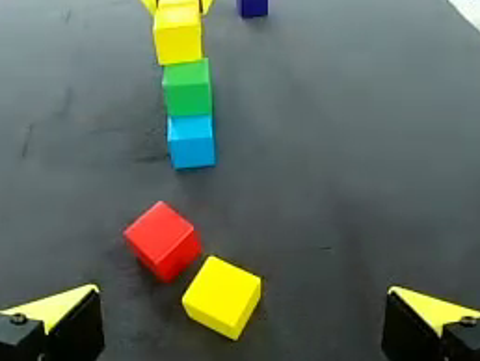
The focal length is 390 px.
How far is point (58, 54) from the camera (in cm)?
39.6
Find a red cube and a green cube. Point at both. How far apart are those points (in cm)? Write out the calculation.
Red cube: pixel (162, 239), depth ~ 21.5 cm
Green cube: pixel (188, 80), depth ~ 25.6 cm
Offset in the image plane ~ 9.7 cm
Depth offset = 25.6 - 21.5 = 4.1 cm
Straight-line distance = sqrt(offset in the image plane**2 + depth offset**2) = sqrt(9.7**2 + 4.1**2) = 10.5 cm
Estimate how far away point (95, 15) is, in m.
0.449
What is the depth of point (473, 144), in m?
0.288
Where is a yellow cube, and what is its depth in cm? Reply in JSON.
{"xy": [220, 298], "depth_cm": 19.1}
